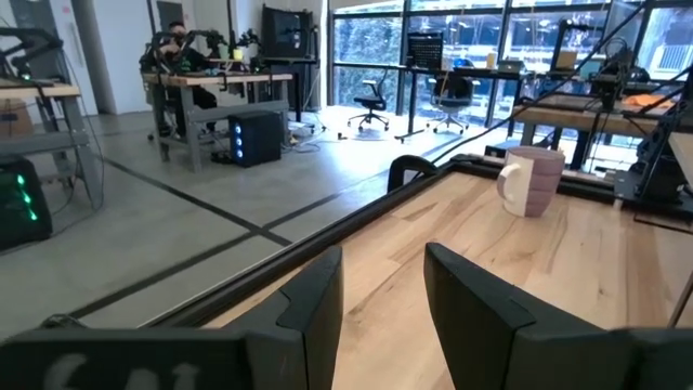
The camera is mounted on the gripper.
Using a camera-centered coordinate system with x right, y down, z forward, where is the handle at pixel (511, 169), in millimeters?
[254, -46, 549]

What is the position of the ribbed lavender mug in millimeters, measured from the camera along the axes x right, y down, z forward?
[282, -42, 539]

Express the location of the black strip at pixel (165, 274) relative to the camera as a 3D vector in millimeters, with the axes being x right, y down, z forward.
[-924, 378, 1742]

